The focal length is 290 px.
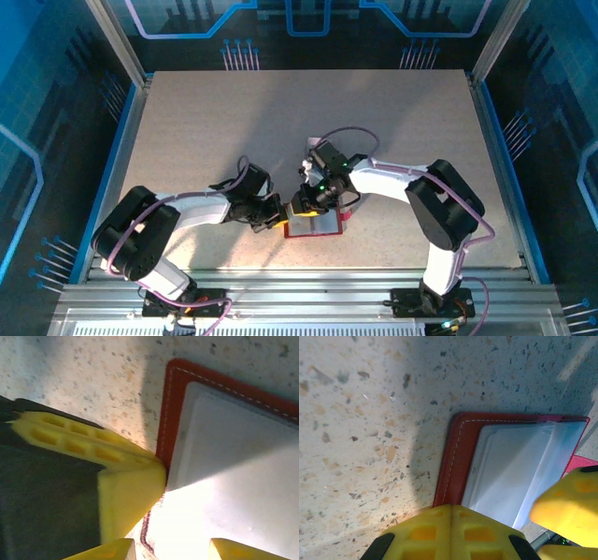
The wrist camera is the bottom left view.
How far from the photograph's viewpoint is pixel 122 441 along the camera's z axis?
0.132 metres

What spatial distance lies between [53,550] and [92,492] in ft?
0.085

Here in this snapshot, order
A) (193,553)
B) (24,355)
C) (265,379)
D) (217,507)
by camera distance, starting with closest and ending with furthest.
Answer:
(265,379) < (217,507) < (193,553) < (24,355)

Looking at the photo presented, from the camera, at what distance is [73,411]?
173mm

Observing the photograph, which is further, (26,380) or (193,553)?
(26,380)

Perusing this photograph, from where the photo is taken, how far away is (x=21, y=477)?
92 mm

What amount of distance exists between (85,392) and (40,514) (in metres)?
0.080

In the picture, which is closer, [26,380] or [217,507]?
[217,507]

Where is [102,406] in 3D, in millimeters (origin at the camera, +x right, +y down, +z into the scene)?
(-24, -22, 152)

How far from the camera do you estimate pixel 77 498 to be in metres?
0.098

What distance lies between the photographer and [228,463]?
105 mm

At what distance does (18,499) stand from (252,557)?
7.2 centimetres

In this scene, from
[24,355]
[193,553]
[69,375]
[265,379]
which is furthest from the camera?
[24,355]

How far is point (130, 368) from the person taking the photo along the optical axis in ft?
0.422

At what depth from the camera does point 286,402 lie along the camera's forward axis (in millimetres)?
84

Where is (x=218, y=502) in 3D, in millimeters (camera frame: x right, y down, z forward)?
(27, 22, 113)

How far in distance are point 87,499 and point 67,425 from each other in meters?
0.039

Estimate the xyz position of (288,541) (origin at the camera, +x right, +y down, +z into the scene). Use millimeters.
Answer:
(46, 31, 94)

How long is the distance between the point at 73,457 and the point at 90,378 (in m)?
0.066

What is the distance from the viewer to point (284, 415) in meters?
0.086

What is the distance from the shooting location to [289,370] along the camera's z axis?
0.270ft

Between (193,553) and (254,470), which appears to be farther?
(193,553)
